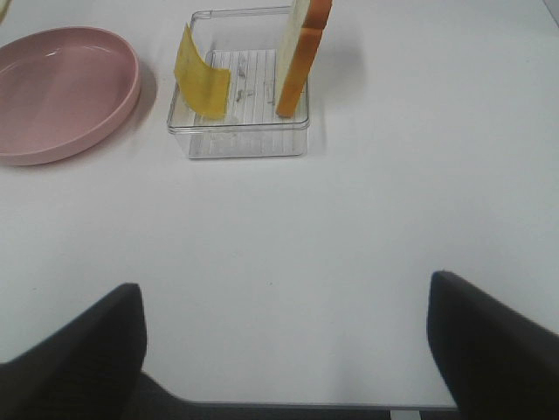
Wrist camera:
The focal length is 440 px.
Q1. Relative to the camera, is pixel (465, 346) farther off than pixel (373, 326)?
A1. No

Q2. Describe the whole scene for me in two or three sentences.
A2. A white tabletop has a pink plate at the upper left and a clear container next to it holding a wavy yellow slice and a tan piece with a brown edge that looks like bread. Most of the table is empty. Two dark, blurry gripper fingers come in from the bottom corners.

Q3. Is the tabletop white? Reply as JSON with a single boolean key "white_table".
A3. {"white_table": true}

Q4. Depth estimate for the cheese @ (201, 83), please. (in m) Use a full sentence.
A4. The estimated depth of the cheese @ (201, 83) from the camera is 0.481 m.

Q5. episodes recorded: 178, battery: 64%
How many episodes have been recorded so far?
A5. 178 episodes

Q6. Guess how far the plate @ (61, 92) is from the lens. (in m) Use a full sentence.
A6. Measured from the camera, the plate @ (61, 92) is 0.513 m away.

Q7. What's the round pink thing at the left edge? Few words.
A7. a pink plate

